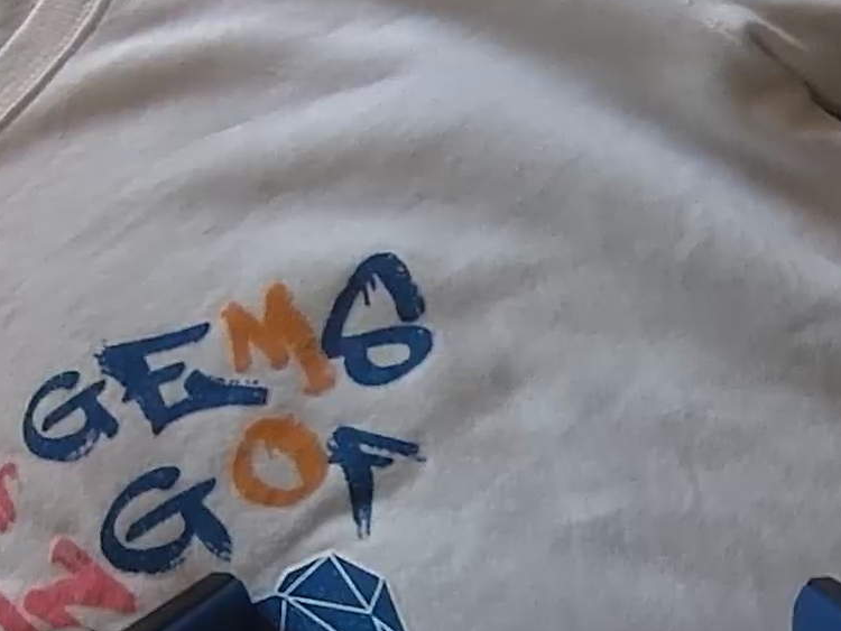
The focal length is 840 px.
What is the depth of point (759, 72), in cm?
20.6
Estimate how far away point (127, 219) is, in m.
0.158
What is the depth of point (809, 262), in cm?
19.3
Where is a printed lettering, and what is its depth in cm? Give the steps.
Position in the image: (380, 270)
Edge pixels: (343, 287), (419, 363)
Apparent size = sqrt((419 - 343)^2 + (363 - 287)^2) = 107 px
Actual size: about 2.2 cm
Depth = focal length * actual size / apparent size = 840 * 2.2 / 107 = 17.3 cm
